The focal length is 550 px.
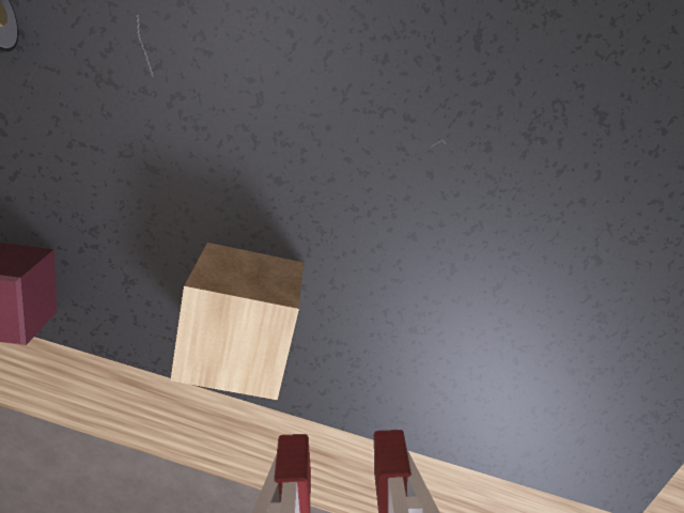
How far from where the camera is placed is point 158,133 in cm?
22.3

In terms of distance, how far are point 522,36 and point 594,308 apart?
12.9 cm

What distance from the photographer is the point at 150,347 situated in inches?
10.36

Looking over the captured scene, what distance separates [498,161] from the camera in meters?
0.231

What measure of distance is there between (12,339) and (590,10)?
26.1 centimetres

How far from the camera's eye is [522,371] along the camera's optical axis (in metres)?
0.273

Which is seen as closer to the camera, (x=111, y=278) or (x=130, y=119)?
(x=130, y=119)

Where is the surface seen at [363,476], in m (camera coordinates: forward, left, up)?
(0.300, -0.012, -0.119)

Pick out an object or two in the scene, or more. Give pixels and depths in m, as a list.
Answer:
- block [237,321]: 0.209 m

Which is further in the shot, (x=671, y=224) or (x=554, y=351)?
(x=554, y=351)

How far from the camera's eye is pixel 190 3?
205 mm

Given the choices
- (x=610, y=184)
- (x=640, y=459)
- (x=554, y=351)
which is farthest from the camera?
(x=640, y=459)

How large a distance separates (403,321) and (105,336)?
0.141 meters

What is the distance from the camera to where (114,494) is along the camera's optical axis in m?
1.464

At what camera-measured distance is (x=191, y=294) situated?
0.204m

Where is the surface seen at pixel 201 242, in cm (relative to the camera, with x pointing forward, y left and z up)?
(24.2, 6.2, 0.6)

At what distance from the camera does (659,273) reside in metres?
0.254

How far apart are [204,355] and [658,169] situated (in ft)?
0.666
